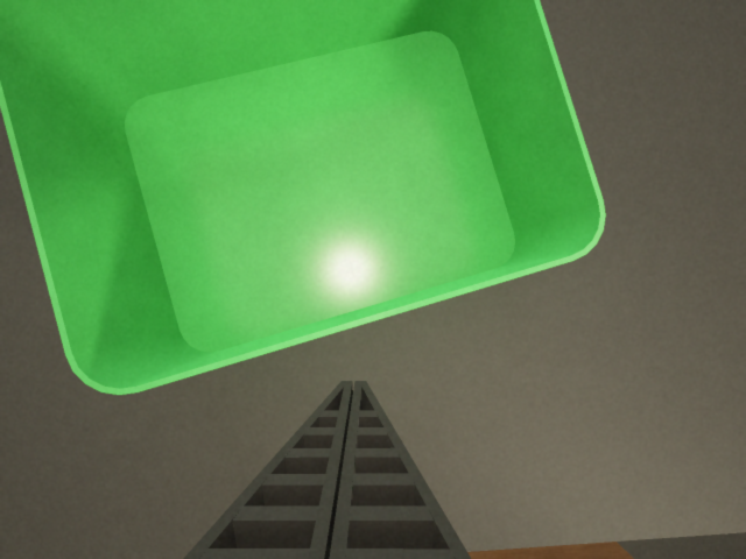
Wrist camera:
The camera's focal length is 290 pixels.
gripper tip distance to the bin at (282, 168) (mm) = 187
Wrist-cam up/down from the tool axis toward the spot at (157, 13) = up
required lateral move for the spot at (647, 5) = right
